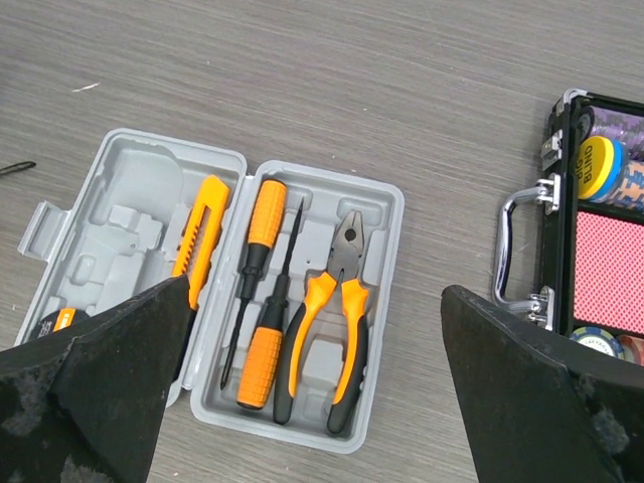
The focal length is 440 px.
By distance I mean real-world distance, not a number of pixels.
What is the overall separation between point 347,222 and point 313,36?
0.204 m

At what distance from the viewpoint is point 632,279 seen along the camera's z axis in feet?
1.098

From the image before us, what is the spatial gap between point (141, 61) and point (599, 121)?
0.403m

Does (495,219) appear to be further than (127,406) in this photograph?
Yes

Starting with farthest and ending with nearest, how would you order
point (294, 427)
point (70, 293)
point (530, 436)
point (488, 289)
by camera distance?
point (488, 289)
point (70, 293)
point (294, 427)
point (530, 436)

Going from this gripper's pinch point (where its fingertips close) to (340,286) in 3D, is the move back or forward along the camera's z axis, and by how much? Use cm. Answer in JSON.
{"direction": "forward", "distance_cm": 17.6}

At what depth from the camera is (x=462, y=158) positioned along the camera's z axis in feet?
1.260

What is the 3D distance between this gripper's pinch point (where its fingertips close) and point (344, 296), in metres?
0.170

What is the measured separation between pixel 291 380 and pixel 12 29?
16.59 inches

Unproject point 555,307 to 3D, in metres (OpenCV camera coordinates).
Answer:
(0.166, 0.047, 0.307)

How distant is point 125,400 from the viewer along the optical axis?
104mm

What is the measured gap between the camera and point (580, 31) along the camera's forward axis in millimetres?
435

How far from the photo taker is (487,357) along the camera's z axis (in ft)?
0.357

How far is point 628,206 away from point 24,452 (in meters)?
0.409

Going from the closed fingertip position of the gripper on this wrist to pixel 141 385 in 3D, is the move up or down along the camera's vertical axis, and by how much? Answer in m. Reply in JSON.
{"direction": "down", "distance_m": 0.020}

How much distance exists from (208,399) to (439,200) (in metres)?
0.240

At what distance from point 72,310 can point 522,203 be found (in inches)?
14.40

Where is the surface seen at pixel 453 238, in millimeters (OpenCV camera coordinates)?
(108, -2, 360)

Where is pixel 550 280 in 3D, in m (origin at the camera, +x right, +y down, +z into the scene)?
(0.168, 0.029, 0.318)

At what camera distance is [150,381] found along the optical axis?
118 millimetres

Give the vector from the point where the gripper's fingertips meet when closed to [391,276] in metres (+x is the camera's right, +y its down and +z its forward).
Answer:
(0.055, 0.008, 0.175)

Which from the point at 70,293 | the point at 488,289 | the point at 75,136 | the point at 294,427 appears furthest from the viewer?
the point at 75,136

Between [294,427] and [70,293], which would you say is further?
[70,293]

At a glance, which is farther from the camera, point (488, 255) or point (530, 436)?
point (488, 255)

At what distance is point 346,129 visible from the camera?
389 mm

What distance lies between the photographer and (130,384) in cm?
10.6

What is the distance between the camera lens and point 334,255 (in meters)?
0.331
